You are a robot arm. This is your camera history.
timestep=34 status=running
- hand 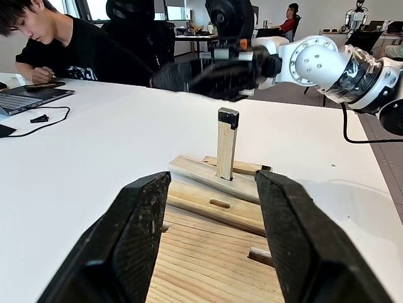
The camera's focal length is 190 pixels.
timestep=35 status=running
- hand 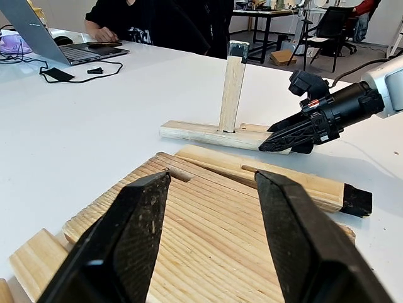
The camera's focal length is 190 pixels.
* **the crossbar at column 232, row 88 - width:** 2.5 centimetres.
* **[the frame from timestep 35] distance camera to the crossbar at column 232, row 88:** 28.3 centimetres.
